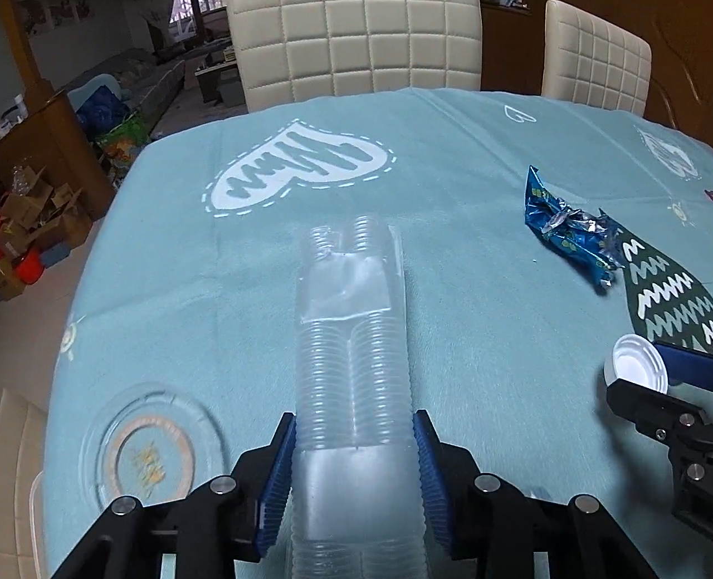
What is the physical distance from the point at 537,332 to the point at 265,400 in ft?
0.49

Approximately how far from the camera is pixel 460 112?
357 millimetres

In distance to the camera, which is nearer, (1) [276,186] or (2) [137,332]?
(2) [137,332]

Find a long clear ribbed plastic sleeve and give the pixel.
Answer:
[352, 356]

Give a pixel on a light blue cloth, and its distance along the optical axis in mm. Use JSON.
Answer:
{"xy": [467, 317], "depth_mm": 180}

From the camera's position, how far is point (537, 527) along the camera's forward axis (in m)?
0.06

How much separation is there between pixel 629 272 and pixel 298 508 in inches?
10.42

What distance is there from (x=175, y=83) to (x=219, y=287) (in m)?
4.26

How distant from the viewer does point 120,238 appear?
250 mm

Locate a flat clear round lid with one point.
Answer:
(155, 451)

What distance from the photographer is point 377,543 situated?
0.08 meters

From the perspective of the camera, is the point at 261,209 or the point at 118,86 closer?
the point at 261,209

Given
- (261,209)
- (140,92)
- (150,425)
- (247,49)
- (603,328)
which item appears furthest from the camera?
(140,92)

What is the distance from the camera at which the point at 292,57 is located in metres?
0.43

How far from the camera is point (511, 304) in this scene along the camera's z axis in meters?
0.18

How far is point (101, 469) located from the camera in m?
0.13

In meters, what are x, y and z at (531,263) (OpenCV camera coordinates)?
(0.114, -0.020, 0.204)

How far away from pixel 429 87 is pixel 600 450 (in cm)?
56.8

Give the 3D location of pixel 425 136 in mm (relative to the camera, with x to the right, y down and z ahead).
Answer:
(68, -155, 314)

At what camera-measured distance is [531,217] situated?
0.22m
